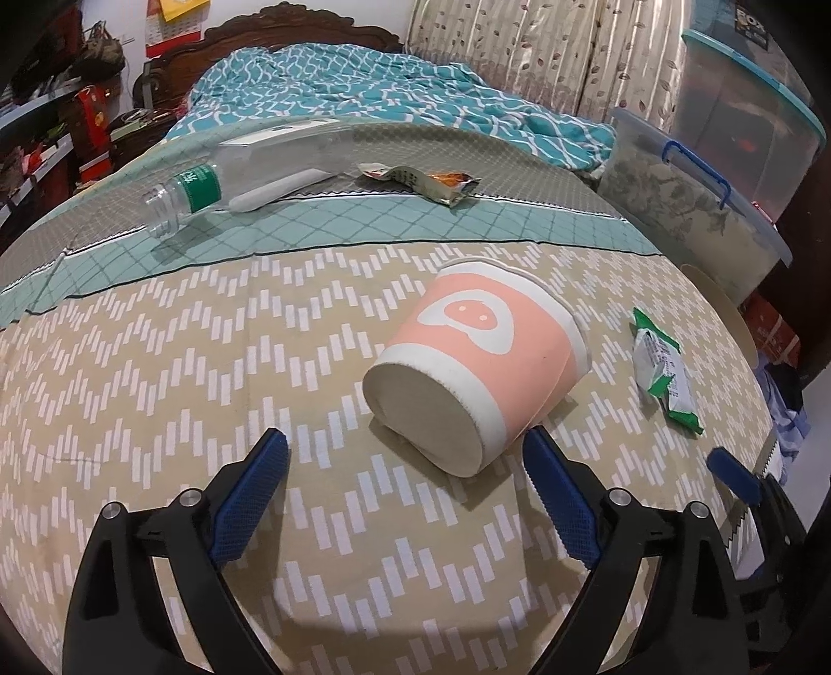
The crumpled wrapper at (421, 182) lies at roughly 11 inches from the camera.
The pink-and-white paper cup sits 4 inches from the camera.
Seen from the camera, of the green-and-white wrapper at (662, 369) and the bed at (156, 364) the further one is the green-and-white wrapper.
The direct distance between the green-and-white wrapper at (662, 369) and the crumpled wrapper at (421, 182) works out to 10 inches.
